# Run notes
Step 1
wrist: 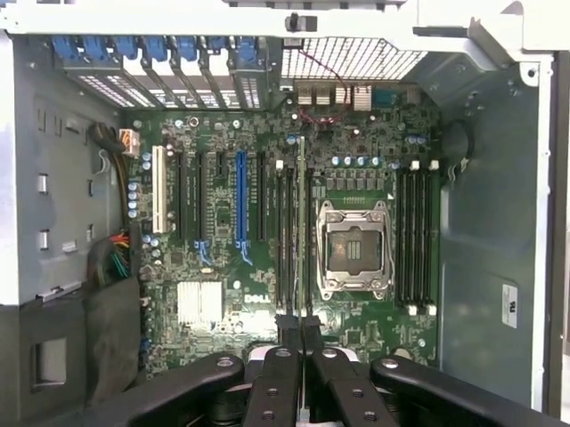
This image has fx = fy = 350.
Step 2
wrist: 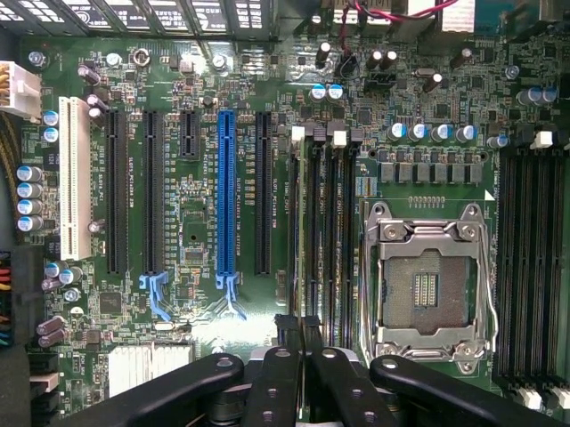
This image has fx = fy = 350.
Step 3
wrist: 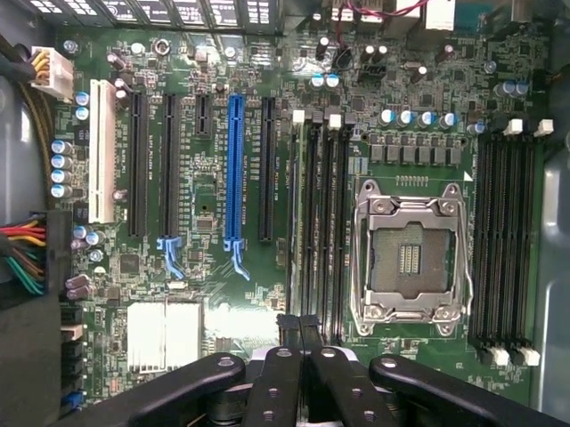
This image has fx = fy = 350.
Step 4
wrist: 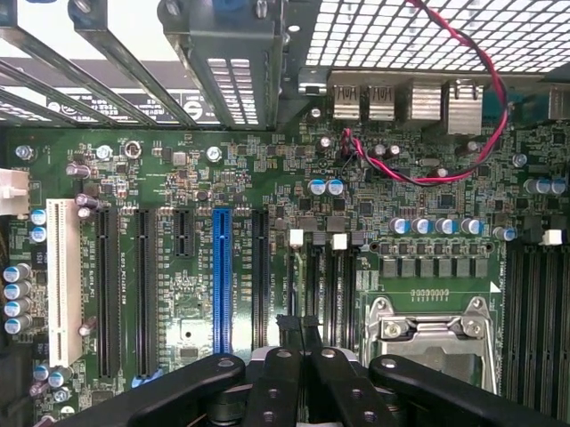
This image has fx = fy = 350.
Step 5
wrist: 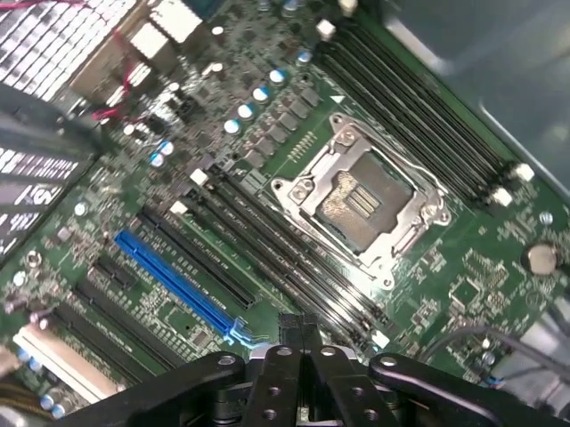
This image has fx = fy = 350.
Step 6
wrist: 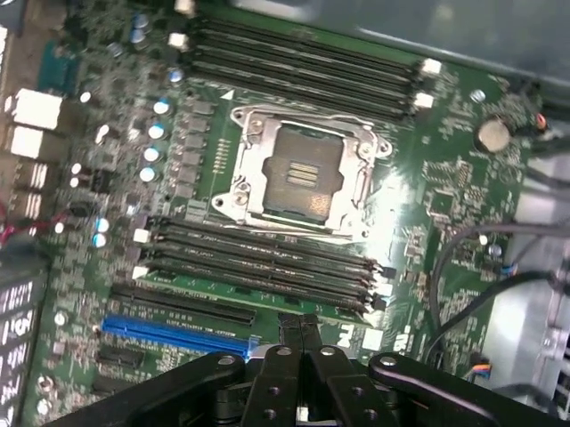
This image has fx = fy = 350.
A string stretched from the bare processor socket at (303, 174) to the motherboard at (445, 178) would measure 0.093 metres.
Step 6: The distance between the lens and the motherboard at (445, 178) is 0.227 metres.
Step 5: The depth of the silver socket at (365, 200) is 0.224 metres.
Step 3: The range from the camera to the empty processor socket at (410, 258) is 0.232 metres.
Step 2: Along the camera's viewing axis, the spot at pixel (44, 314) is 0.196 metres out.
